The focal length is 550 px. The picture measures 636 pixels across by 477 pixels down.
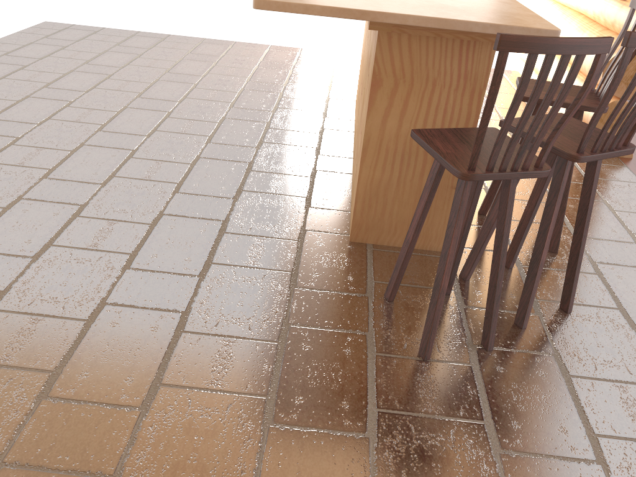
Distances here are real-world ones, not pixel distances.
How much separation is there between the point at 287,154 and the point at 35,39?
3919 mm

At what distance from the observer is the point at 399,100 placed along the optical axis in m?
2.63

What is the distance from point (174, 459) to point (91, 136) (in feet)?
9.37

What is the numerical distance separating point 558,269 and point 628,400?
0.93 meters

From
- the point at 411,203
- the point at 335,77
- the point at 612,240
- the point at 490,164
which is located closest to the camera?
the point at 490,164

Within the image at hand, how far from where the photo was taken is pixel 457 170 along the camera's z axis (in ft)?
6.22

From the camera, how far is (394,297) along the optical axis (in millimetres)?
2618

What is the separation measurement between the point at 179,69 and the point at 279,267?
3588 mm

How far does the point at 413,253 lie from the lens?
3.02 metres

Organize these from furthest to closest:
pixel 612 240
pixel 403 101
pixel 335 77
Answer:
pixel 335 77 > pixel 612 240 > pixel 403 101

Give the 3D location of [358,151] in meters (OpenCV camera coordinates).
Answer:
(0.23, -0.50, 3.17)

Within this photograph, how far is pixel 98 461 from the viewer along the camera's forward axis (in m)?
1.79

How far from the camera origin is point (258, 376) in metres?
2.15

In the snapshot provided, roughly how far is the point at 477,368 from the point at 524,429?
1.05 ft

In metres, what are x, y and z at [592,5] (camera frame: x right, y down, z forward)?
(2.35, -1.99, 4.71)

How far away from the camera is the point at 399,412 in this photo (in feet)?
6.77

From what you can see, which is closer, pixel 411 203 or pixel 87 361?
pixel 87 361

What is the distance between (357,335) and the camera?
7.91ft

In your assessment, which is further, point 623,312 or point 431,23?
point 623,312

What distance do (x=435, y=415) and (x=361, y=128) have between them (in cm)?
172

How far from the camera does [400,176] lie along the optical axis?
284 centimetres

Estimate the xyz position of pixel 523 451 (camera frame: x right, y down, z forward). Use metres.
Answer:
(0.73, 0.76, 1.96)

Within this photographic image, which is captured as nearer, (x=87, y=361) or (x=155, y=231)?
(x=87, y=361)
